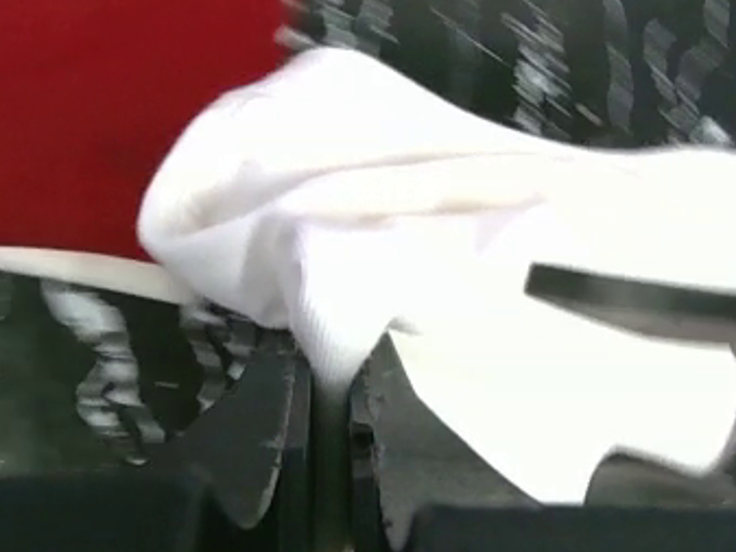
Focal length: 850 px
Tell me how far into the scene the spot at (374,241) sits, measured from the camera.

approx. 13.5 cm

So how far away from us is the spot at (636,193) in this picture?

approx. 17.3 cm

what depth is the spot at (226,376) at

approx. 36.5 cm

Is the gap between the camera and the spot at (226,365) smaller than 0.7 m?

yes

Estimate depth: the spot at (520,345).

approx. 15.5 cm

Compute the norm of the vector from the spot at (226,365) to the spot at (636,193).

approx. 23.1 cm

